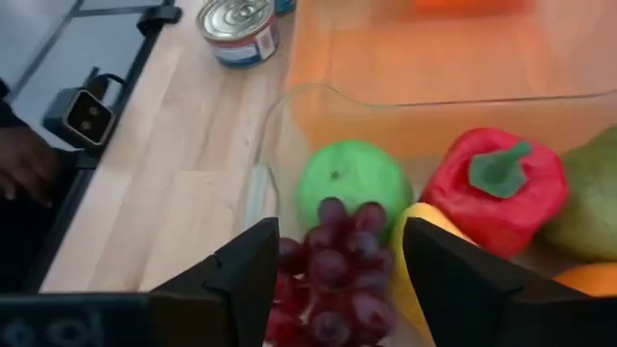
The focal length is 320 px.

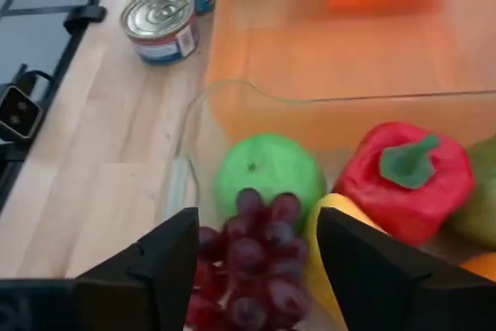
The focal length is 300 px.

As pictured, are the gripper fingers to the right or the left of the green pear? left
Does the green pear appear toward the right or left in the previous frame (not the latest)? right
